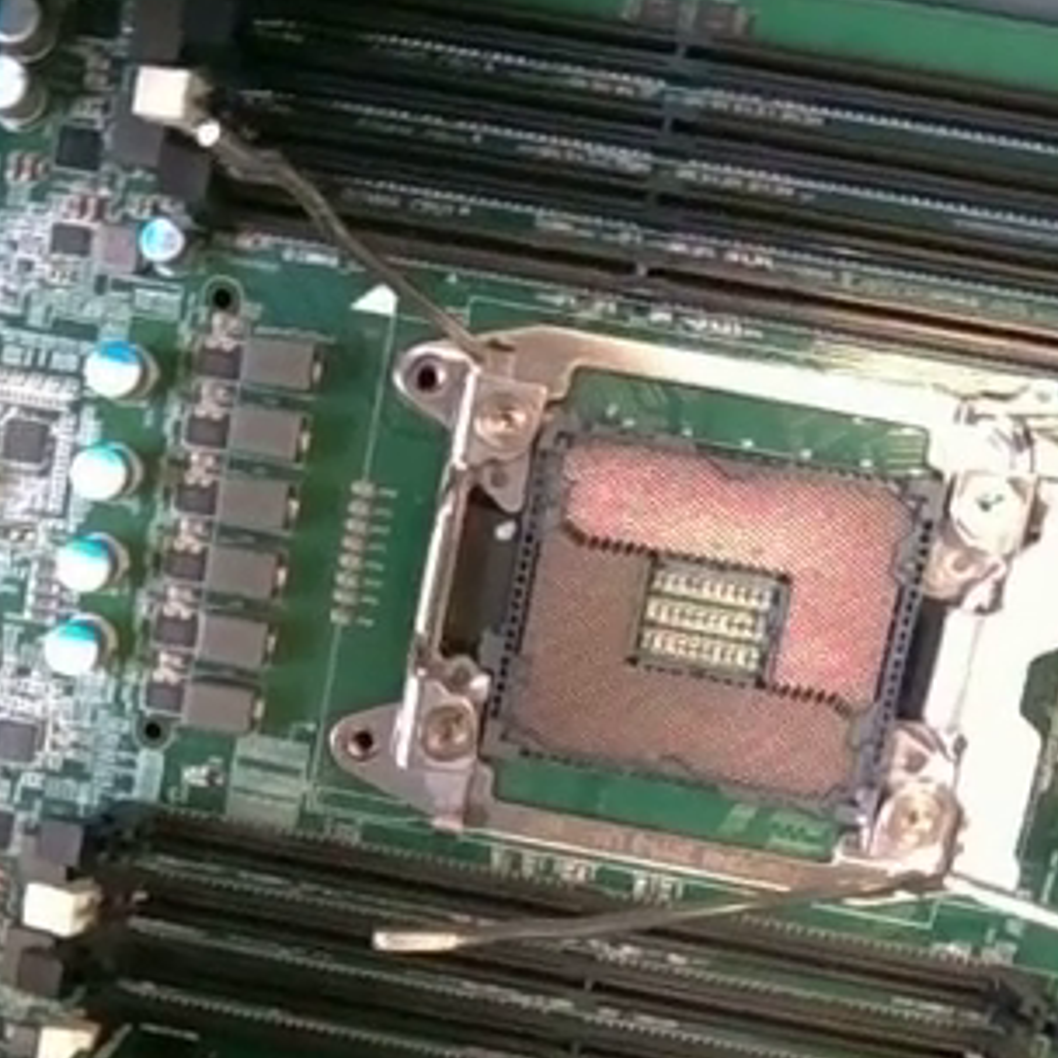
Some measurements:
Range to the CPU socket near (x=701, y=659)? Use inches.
8.1
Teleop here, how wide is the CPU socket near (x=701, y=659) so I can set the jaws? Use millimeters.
87
